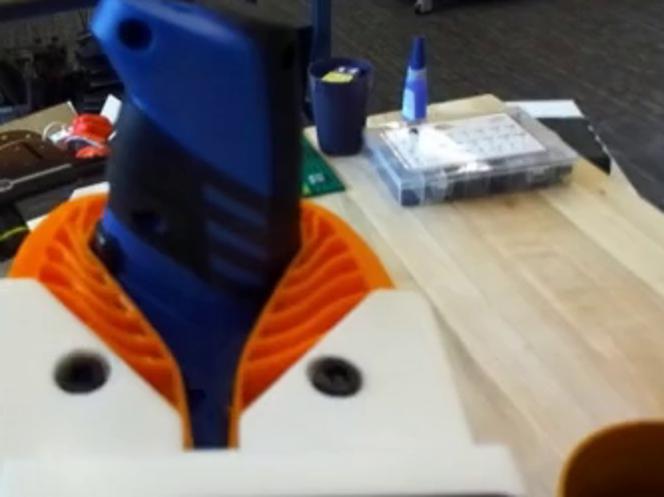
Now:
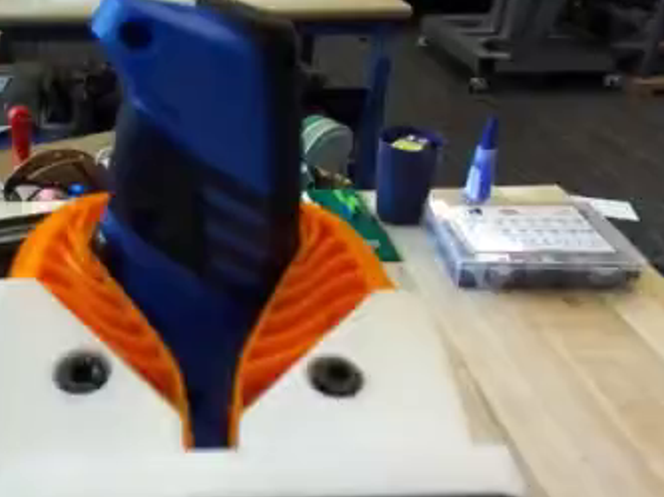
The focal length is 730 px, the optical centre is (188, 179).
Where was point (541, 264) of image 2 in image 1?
[478, 173]
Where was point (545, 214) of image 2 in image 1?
[479, 124]
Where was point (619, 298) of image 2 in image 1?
[554, 193]
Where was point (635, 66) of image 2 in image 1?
out of view
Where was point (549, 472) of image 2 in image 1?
[496, 365]
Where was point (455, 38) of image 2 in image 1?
out of view
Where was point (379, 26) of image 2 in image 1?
out of view
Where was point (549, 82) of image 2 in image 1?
out of view
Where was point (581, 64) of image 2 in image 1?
out of view
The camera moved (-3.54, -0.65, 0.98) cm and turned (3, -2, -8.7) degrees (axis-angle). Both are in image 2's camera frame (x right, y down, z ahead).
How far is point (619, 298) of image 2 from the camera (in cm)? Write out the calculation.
Match in image 1: (554, 193)
Lens distortion: small
With the camera's turn undone = (554, 193) rotated by (-3, 2, 8.7) degrees = (579, 290)
Disparity in x = 579 - 619 = -40 px
Pixels from centre = 579 - 188 = 391 px
Depth = (focal length * move right - pixels from centre * move ahead) / disparity = (730 * (-3.54) - 391 * 0.98) / (-40) = (-2584.2 - 383.18) / (-40) = -2967.38 / (-40) = 74.2 cm
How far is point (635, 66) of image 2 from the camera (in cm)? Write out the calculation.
Match in image 1: out of view, so can't triangulate
Depth ≈ 380.1 cm
